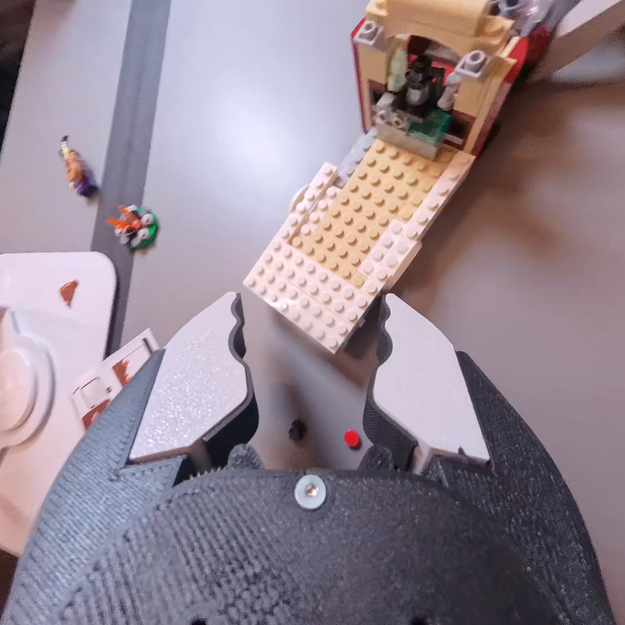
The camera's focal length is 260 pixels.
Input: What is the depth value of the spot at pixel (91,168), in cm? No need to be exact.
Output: Around 23cm.
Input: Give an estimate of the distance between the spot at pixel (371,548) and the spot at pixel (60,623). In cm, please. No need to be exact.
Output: Around 4cm.
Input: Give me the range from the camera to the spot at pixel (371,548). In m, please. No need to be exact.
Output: Around 0.04m.
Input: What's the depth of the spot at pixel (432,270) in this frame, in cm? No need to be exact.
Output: Around 14cm.
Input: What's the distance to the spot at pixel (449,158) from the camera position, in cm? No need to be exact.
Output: Around 12cm.
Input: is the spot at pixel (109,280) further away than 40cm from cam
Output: No.
